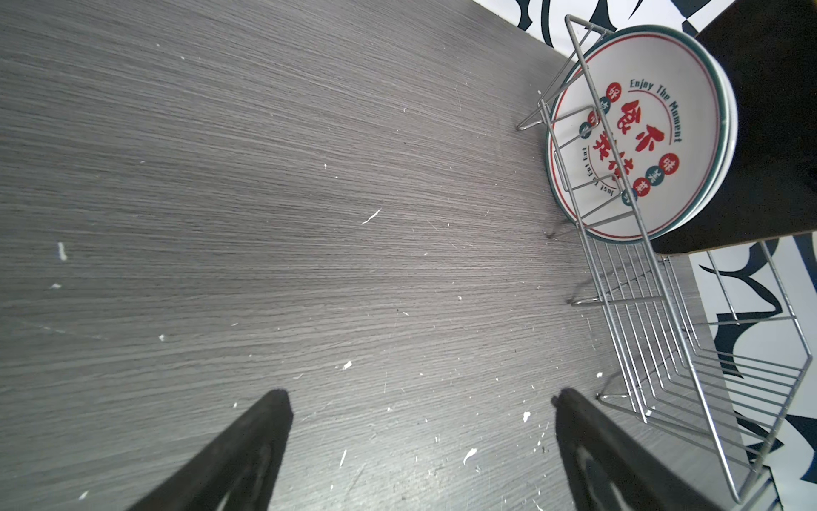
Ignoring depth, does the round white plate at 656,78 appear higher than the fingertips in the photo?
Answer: Yes.
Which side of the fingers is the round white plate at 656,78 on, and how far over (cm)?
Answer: Probably 22.4 cm to the right.
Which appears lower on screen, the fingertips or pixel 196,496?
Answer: Pixel 196,496 is lower in the image.
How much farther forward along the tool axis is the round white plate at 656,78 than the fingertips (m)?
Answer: 0.236 m ahead.
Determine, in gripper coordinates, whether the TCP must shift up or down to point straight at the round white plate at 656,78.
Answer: It's up.
